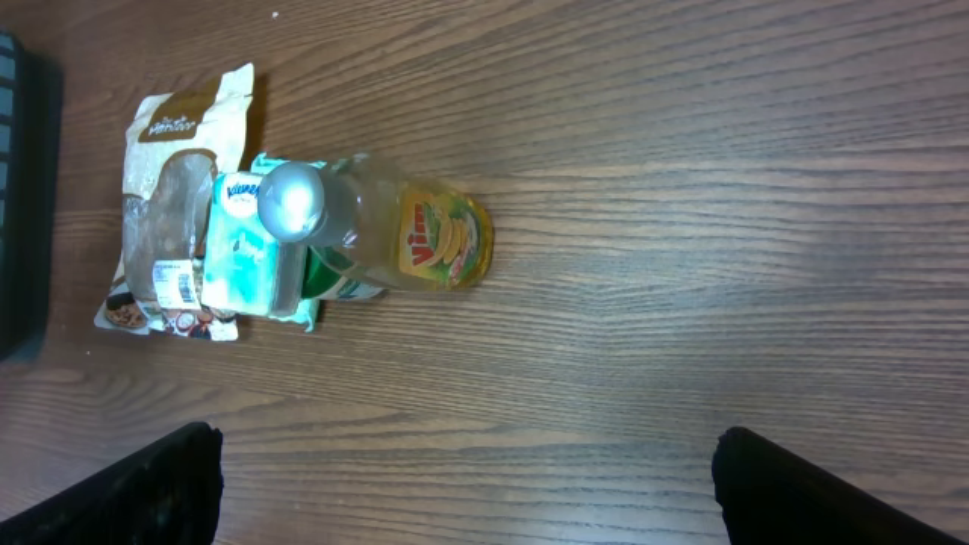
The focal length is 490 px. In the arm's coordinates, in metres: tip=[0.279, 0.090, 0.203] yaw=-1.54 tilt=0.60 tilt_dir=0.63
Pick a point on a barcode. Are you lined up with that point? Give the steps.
Barcode: at (186, 289)
Going straight down, the gripper lands at: (609, 350)
Gap right in the picture ≈ -0.317 m
Gap up in the picture ≈ 0.035 m
Picture right, in the arm's axes = (cos(yaw), sin(yaw)) = (cos(-1.54), sin(-1.54)) = (0.031, -1.000)
Picture up, in the arm's axes = (-sin(yaw), cos(yaw)) = (1.000, 0.031)
Move = gap right × picture right + gap up × picture up = -0.317 × (0.031, -1.000) + 0.035 × (1.000, 0.031) = (0.025, 0.318) m
New position = tip + move = (0.279, 0.090) + (0.025, 0.318) = (0.304, 0.408) m
Length of the move = √(0.025² + 0.318²) = 0.319 m
Lined up (within 0.02 m)? 0.319 ≥ 0.02, so no
